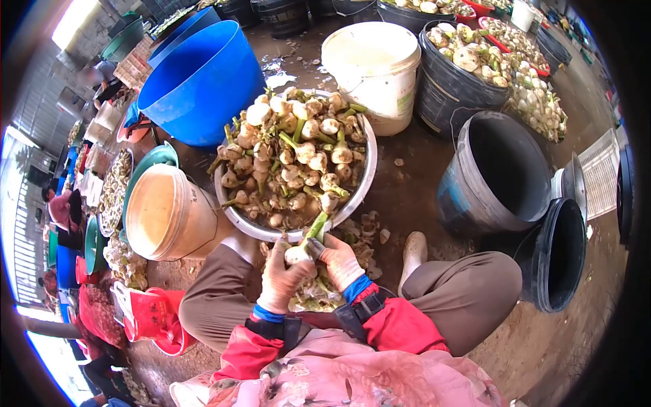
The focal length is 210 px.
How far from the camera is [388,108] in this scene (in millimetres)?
623

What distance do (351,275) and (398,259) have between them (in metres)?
0.392

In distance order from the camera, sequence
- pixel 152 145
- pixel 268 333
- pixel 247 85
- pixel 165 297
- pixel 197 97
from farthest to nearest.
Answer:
pixel 152 145, pixel 247 85, pixel 197 97, pixel 165 297, pixel 268 333

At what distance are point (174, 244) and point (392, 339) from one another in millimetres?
570

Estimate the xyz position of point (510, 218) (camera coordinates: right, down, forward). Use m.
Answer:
(0.419, 0.045, 0.303)

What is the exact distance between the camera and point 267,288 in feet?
1.149

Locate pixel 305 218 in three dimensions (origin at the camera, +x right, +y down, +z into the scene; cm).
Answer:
(-3.4, 5.9, 61.0)

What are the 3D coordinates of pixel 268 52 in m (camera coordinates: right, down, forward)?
(-0.392, -1.182, 1.348)

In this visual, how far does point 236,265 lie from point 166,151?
0.784 metres

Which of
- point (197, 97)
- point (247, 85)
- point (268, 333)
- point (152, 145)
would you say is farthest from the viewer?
point (152, 145)

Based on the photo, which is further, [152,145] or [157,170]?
[152,145]

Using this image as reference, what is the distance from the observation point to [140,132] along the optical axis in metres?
1.168

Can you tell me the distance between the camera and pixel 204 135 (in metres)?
0.789

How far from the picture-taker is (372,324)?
0.989 ft

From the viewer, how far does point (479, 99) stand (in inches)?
16.38

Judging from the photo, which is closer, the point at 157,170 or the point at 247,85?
the point at 157,170

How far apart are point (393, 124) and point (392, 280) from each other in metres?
0.562

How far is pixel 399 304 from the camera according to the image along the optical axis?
1.030 feet

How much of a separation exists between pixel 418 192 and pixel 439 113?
12.35 inches

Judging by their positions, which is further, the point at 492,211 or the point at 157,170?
the point at 157,170

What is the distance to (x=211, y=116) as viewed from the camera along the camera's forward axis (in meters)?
0.694

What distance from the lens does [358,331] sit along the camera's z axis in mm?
312

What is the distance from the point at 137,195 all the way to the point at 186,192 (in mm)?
286
